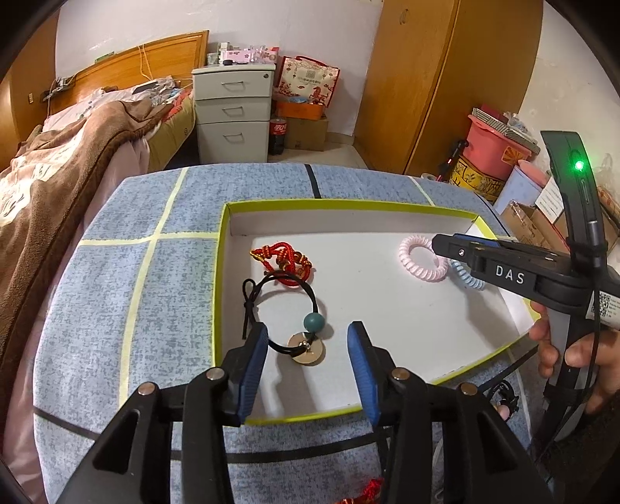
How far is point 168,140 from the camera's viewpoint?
74.7cm

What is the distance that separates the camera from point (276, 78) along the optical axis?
107.7 centimetres

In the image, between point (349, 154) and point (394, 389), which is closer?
point (394, 389)

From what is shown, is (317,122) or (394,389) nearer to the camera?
(394,389)

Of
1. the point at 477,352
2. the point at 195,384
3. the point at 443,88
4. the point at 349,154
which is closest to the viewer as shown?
the point at 195,384

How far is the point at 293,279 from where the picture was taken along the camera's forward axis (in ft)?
0.539

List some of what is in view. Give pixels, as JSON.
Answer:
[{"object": "black cord bracelet", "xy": [310, 297]}, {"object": "red knotted cord", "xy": [283, 259]}, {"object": "pink coil band", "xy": [422, 258]}, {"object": "small charm", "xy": [503, 391]}, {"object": "red trinket", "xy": [368, 490]}, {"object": "blue coil band", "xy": [467, 277]}]

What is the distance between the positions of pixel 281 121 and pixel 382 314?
4.478 feet

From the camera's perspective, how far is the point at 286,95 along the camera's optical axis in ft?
3.769

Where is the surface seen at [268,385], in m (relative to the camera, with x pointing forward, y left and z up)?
(0.124, 0.022, -0.068)

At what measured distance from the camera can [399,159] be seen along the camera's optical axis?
0.986 meters

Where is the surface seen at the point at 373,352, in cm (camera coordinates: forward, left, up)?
(9.0, -2.7, -3.4)

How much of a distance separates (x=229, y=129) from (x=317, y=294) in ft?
3.888

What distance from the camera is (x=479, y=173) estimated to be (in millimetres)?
755

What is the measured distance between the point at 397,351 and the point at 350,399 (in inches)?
1.87

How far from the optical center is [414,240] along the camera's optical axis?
0.696 feet

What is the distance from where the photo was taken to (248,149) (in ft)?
3.745

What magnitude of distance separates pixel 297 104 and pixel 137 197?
1.305 meters
